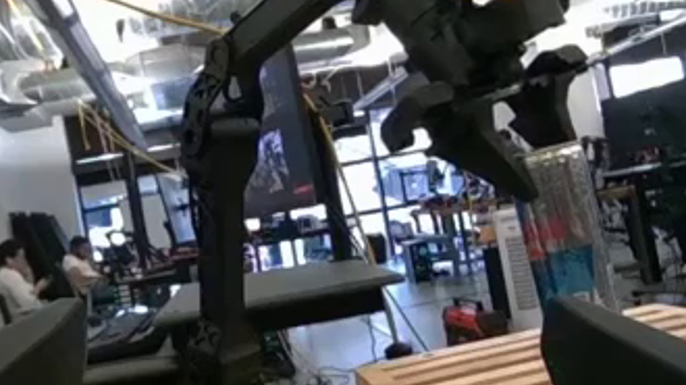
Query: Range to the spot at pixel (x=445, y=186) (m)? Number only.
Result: 5.44
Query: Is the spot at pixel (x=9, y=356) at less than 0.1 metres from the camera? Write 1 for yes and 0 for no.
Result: 1
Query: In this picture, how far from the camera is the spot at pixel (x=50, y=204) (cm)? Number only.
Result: 516
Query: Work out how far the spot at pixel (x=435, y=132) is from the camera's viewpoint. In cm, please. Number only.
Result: 48
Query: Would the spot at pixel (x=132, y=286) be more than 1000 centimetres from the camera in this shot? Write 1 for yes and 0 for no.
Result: 0
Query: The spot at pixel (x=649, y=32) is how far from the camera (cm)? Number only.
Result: 575
